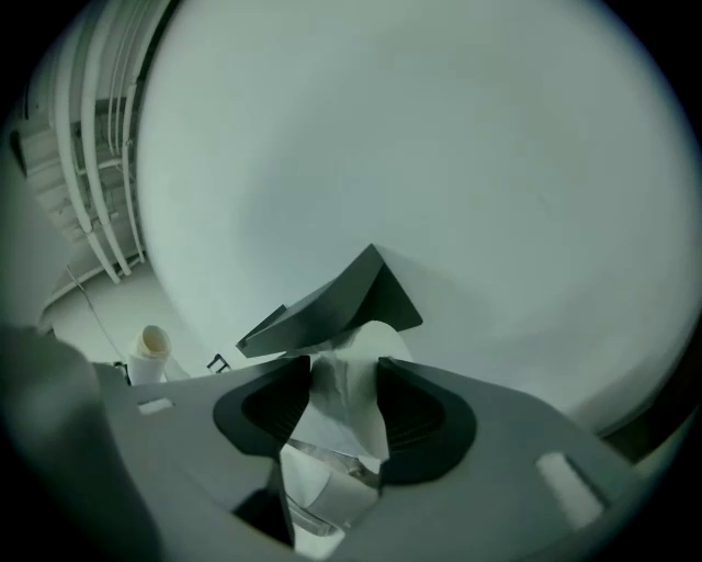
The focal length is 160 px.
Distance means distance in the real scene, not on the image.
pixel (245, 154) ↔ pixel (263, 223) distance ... 9.1cm
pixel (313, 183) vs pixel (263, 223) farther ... pixel (263, 223)
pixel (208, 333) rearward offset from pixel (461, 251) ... 48.7cm
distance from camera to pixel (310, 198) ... 14.6cm
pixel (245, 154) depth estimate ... 15.0cm
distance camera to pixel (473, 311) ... 13.1cm
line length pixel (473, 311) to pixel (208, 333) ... 93.6cm
